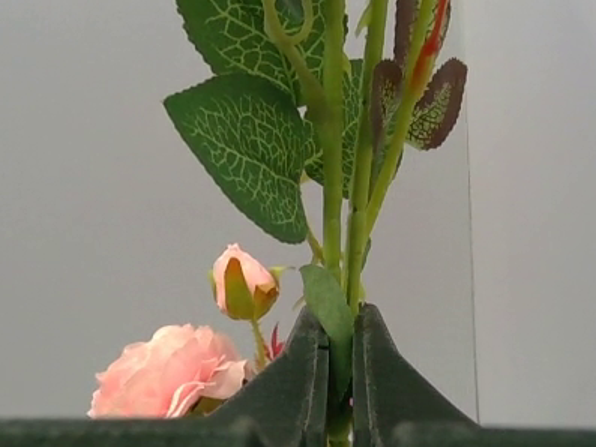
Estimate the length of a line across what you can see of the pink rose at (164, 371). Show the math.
Physical span ≈ 5.8 cm
Endpoints: (105, 371), (245, 371)
Span in pixels = 245 - 105 = 140 px
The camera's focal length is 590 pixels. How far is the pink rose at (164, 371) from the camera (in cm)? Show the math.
Distance from the camera = focal length * physical span / span in pixels = 590 * 5.8 / 140 = 24.4 cm
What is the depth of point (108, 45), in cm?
46.5
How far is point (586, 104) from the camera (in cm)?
42.5
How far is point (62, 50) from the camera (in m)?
0.455
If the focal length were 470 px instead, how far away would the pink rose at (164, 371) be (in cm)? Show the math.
Distance from the camera = focal length * physical span / span in pixels = 470 * 5.8 / 140 = 19.5 cm
